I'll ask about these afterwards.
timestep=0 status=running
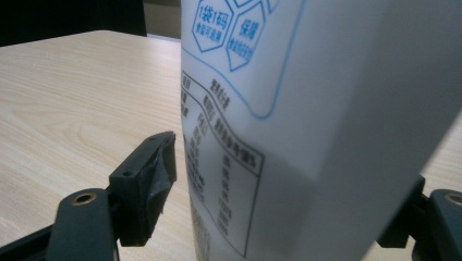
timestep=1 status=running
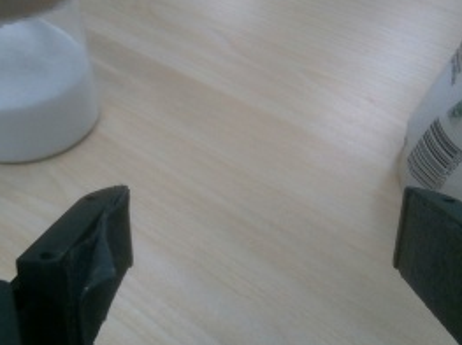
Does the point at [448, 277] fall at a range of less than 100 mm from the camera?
yes
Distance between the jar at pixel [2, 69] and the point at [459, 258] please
176 mm
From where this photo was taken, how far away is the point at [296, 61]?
297 mm
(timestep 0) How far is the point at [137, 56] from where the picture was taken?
428 mm
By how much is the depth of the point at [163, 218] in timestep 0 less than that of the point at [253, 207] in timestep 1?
35 mm
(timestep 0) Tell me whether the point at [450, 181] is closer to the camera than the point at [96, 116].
yes
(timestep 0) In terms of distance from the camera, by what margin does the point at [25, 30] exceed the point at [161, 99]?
491 mm
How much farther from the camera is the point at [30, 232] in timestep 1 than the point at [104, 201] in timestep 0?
106 mm
